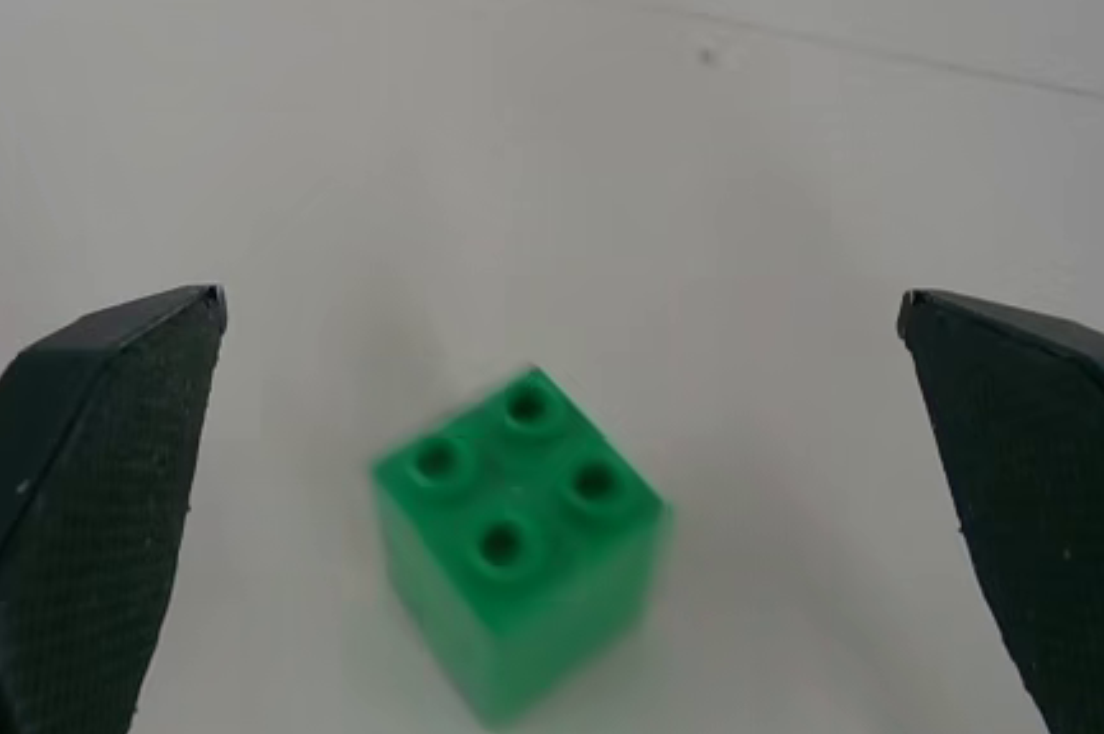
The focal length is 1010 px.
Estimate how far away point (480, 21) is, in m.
0.273
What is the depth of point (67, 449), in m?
0.067
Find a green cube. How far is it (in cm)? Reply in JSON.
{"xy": [518, 526], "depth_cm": 13.3}
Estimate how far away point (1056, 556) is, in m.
0.076
